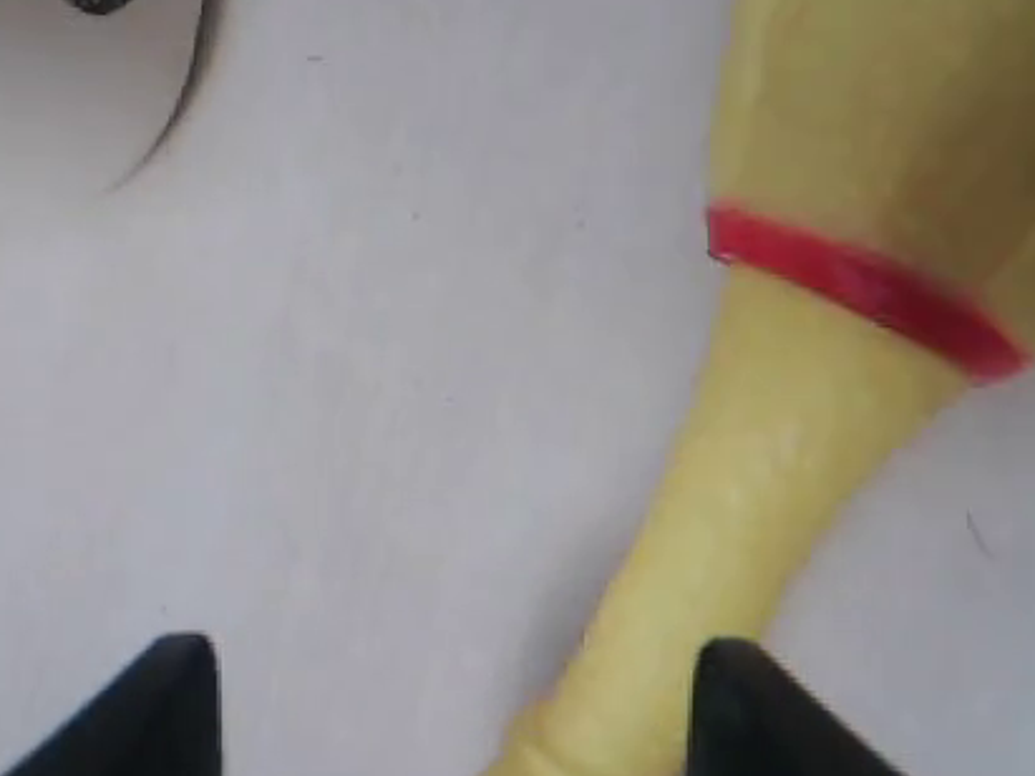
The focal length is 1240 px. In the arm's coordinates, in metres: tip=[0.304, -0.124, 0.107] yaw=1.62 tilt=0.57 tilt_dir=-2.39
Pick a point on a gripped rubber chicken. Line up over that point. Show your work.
Gripped rubber chicken: pixel (988, 97)
Spot straight below the gripper: (639, 636)
Gap right in the image ≈ 0.048 m
Gap up in the image ≈ 0.069 m
Image right, in the arm's axes = (cos(yaw), sin(yaw)) = (cos(1.62), sin(1.62)) = (-0.049, 0.999)
Image up, in the arm's axes = (-sin(yaw), cos(yaw)) = (-0.999, -0.049)
Move = gap right × image right + gap up × image up = 0.048 × (-0.049, 0.999) + 0.069 × (-0.999, -0.049) = (-0.071, 0.045) m
Target = tip + move = (0.304, -0.124) + (-0.071, 0.045) = (0.233, -0.079) m
Length of the move = √((-0.071)² + 0.045²) = 0.084 m
Lined up before the move (within 0.02 m)? 0.084 ≥ 0.02, so no
